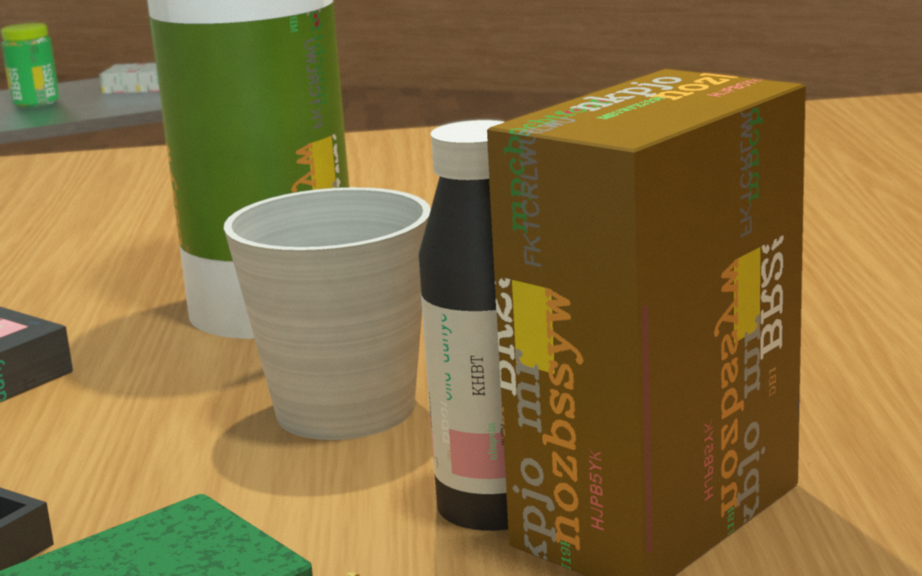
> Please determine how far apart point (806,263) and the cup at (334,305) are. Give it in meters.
0.306
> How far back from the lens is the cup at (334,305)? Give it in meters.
0.590
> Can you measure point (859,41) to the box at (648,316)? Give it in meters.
3.419
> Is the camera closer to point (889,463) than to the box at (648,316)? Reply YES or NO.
NO.
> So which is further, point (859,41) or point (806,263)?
point (859,41)
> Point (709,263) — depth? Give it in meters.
0.482
